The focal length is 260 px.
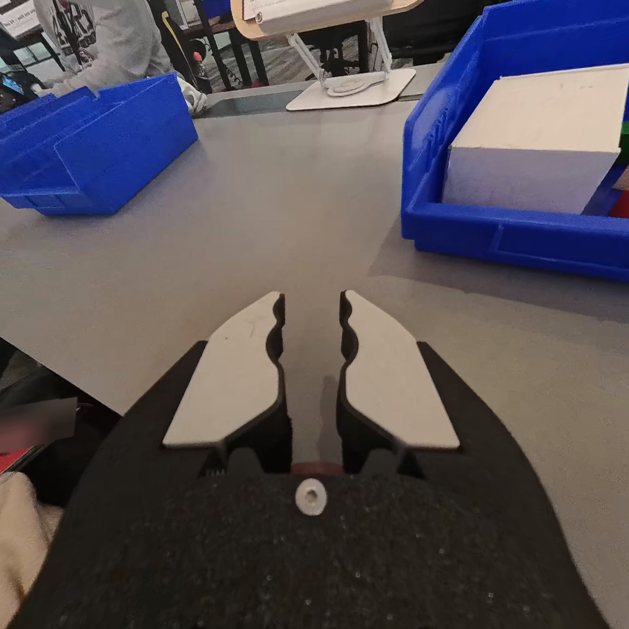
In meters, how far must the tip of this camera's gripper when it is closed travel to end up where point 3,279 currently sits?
0.491

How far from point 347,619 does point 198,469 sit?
0.037 meters

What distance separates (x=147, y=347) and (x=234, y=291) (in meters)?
0.091

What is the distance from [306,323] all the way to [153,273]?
20.5cm

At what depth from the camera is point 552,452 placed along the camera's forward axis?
13.5 cm

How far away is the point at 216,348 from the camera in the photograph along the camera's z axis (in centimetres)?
9.0

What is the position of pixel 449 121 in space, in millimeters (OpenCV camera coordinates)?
(123, -176, 241)

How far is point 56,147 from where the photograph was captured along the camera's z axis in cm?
33.1

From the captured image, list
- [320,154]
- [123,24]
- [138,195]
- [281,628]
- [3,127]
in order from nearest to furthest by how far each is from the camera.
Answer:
[281,628] < [320,154] < [138,195] < [3,127] < [123,24]

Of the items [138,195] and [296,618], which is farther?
[138,195]

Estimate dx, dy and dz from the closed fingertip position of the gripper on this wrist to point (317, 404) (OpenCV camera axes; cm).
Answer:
(0.3, 7.0, 3.2)

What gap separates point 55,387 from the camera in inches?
11.61

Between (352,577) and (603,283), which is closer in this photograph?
(352,577)

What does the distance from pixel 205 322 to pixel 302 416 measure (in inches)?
5.06

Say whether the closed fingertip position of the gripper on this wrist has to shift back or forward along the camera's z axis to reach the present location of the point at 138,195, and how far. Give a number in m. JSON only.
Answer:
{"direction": "forward", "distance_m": 0.301}

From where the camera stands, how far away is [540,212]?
16.5 centimetres

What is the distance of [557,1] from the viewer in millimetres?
260

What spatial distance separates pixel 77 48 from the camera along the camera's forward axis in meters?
1.014

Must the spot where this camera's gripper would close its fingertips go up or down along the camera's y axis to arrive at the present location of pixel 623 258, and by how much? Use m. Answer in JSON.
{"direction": "up", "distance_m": 0.022}

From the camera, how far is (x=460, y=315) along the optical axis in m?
0.192

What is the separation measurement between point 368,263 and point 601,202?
199mm

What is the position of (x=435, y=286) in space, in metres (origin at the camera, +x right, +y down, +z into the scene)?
(0.097, -0.022, 0.211)

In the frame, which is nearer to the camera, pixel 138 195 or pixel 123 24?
pixel 138 195

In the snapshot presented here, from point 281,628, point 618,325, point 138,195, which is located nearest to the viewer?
point 281,628

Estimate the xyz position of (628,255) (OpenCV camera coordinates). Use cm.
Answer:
(17.8, -3.4, 15.0)

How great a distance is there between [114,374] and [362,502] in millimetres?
254

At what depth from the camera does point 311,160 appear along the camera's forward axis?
15.19 inches
